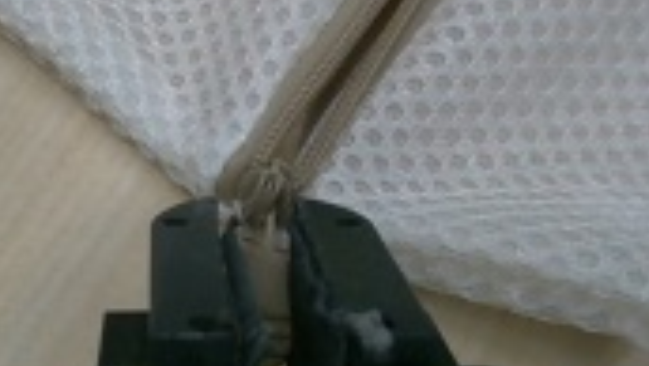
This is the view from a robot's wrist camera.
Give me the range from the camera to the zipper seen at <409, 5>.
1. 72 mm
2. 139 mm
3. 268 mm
2. 139 mm

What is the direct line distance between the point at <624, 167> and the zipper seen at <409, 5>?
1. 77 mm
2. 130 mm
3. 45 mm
3. 45 mm

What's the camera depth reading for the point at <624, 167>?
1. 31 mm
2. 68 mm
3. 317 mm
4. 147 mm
4. 147 mm

